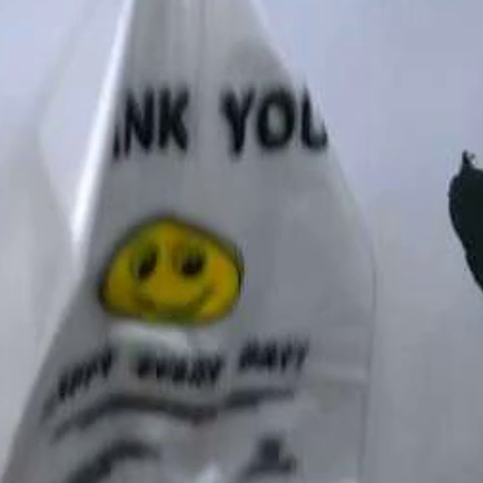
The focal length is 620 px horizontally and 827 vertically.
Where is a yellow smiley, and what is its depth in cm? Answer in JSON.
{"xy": [170, 273], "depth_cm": 45.4}
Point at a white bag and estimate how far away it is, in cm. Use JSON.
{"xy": [184, 457], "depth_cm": 48.1}
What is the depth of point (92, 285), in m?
0.428
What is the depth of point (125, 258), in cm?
44.0
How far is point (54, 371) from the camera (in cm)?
41.4
